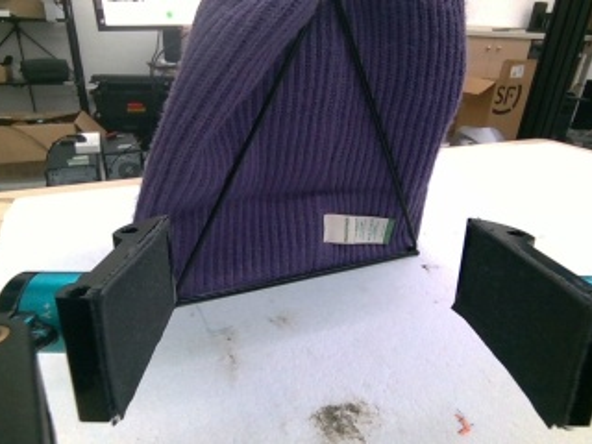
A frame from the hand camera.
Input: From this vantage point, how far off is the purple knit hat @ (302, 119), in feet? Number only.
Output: 0.8
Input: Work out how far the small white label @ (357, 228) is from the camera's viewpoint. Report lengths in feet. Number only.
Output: 1.0
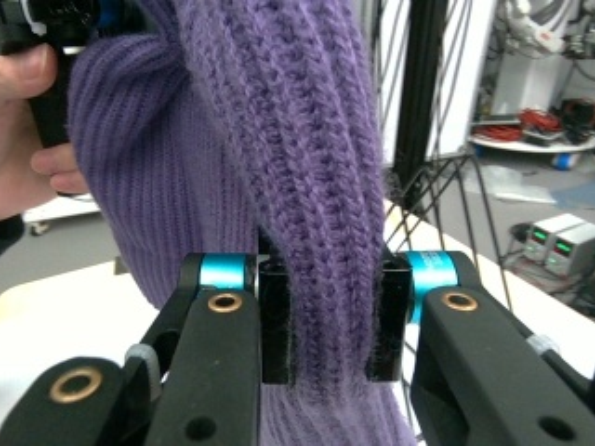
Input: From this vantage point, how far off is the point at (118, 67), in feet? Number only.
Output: 0.5
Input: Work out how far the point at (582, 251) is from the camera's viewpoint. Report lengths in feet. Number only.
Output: 5.0
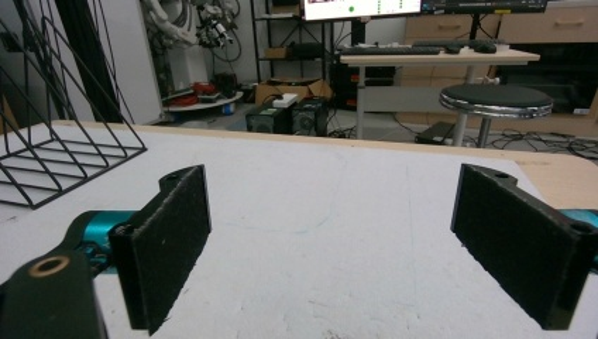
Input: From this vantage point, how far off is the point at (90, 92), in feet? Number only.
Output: 4.2
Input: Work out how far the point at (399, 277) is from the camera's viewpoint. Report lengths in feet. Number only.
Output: 0.7
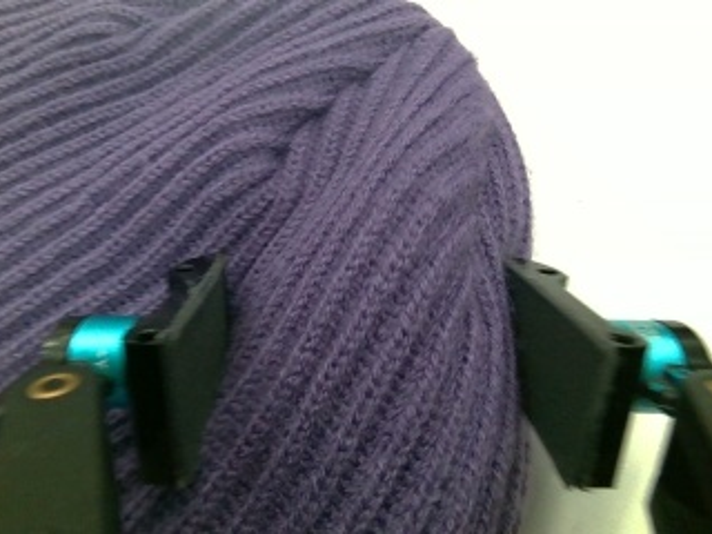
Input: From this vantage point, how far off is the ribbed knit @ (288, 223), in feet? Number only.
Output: 0.3
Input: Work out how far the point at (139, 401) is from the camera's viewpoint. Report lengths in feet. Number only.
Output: 0.2
